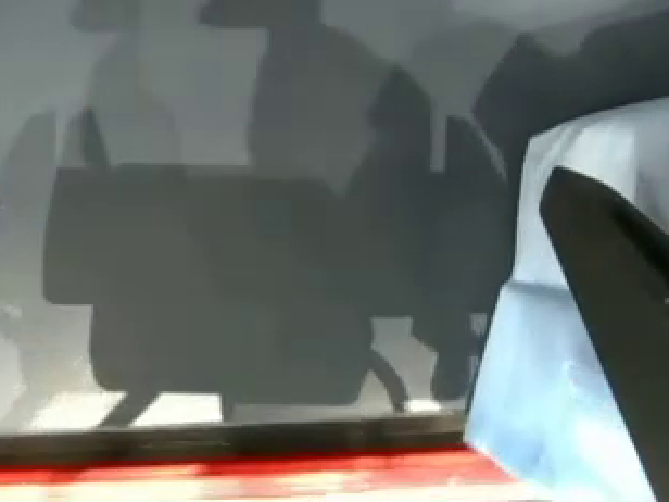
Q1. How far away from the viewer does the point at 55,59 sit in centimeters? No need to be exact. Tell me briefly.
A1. Around 17 cm.

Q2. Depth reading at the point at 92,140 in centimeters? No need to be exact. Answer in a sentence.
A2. The depth is 18 cm.

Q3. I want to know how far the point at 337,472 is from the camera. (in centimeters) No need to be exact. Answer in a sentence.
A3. It's roughly 18 cm from the lens.

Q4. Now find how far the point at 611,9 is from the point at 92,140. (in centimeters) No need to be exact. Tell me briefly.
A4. About 14 cm, straight-line.

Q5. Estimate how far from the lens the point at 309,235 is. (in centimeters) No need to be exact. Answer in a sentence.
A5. I'd say 18 cm.

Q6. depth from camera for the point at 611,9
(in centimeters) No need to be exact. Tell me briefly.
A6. About 20 cm.

